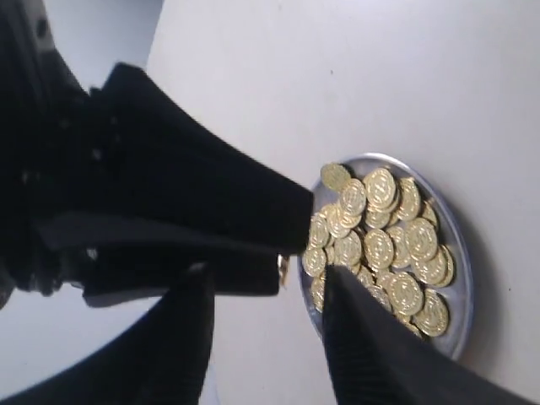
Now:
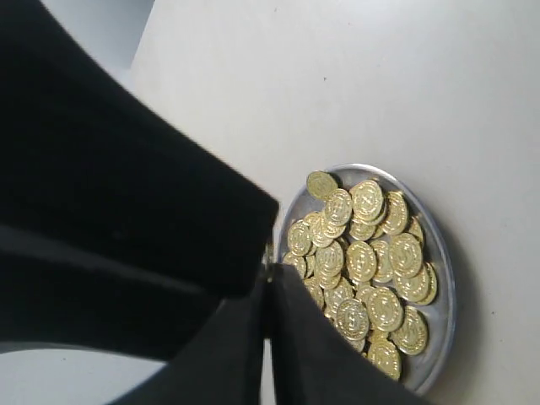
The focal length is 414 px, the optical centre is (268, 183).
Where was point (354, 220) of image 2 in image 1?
[369, 209]
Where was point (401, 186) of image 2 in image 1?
[412, 173]
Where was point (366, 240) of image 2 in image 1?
[382, 228]
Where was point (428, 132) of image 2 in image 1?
[435, 118]
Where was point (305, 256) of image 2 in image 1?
[324, 248]
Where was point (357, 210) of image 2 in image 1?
[371, 199]
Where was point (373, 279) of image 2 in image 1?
[392, 265]
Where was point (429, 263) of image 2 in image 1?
[444, 246]
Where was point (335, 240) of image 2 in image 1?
[352, 230]
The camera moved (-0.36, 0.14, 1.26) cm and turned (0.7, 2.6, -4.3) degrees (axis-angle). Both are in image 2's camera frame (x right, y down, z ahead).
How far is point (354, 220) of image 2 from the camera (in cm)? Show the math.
Same point in image 1: (369, 209)
Lens distortion: small
With the camera's turn undone = (369, 209) rotated by (-0.7, -2.6, 4.3) degrees = (347, 221)
Shift in x = 347 - 354 = -7 px, too small to triangulate
Estimated depth ≈ 36.9 cm
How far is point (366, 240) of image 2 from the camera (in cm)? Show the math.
Same point in image 1: (382, 228)
Lens distortion: small
With the camera's turn undone = (382, 228) rotated by (-0.7, -2.6, 4.3) degrees = (358, 240)
Shift in x = 358 - 366 = -8 px, too small to triangulate
Estimated depth ≈ 36.5 cm
